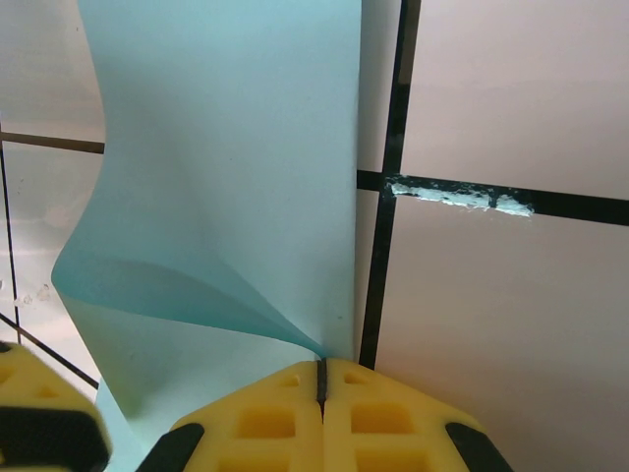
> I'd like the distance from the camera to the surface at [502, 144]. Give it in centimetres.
Estimated at 6.8cm.
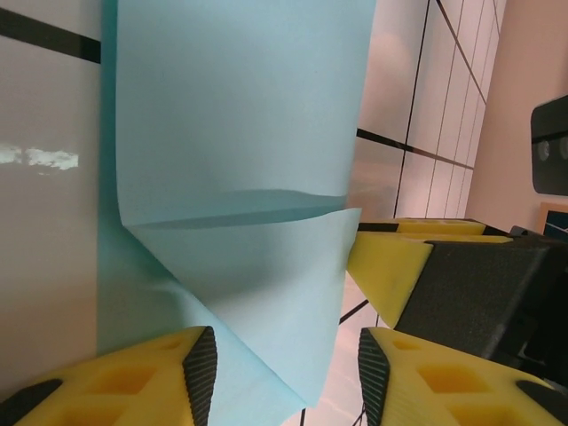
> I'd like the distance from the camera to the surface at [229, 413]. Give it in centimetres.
Estimated at 12.1cm.
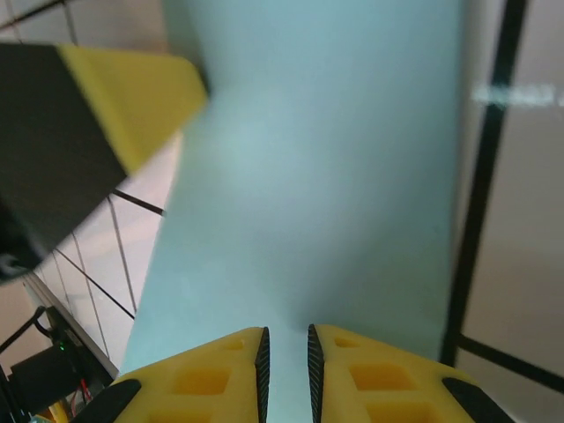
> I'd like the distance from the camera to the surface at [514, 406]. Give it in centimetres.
Estimated at 7.9cm.
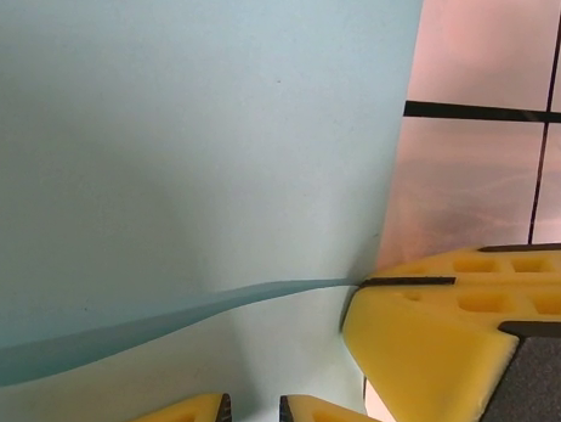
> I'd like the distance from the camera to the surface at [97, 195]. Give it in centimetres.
Estimated at 7.5cm.
